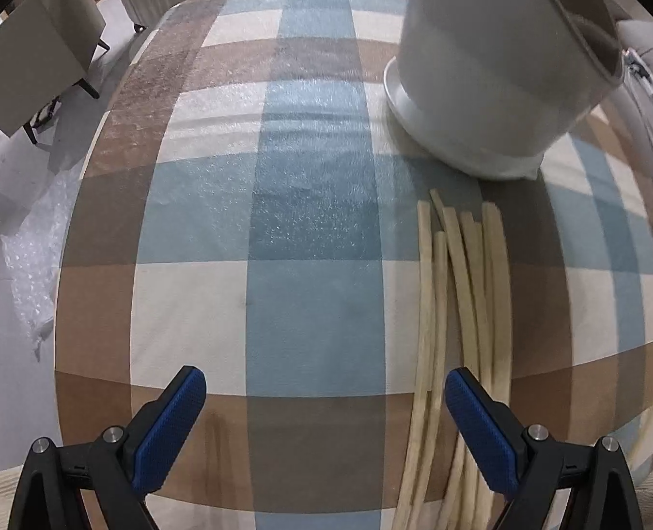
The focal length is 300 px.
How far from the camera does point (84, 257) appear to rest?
0.133m

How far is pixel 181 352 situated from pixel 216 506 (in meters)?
0.082

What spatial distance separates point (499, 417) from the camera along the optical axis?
71mm

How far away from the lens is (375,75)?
0.582ft

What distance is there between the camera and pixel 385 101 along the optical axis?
170 mm

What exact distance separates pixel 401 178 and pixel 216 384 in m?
0.140

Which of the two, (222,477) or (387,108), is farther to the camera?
(387,108)

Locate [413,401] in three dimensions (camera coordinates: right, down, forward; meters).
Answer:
(0.041, 0.063, 0.124)

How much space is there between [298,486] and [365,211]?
13.9 cm

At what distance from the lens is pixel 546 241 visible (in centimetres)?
15.2

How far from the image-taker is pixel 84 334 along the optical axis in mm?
122

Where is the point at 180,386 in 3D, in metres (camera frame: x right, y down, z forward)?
(-0.051, 0.042, 0.089)

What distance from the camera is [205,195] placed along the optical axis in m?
0.146

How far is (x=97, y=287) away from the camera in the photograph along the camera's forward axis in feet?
0.425

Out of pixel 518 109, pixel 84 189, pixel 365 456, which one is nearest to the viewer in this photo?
pixel 518 109

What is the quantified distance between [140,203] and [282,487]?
167 millimetres

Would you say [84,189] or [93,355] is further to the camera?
[84,189]

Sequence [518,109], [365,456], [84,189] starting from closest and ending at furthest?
[518,109]
[365,456]
[84,189]

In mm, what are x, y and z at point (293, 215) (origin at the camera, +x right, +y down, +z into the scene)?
(-16, -25, 145)

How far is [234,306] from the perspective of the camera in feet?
0.433

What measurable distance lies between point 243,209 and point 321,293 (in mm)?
57

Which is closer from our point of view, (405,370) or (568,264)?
(405,370)

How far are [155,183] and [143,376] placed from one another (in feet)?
0.346
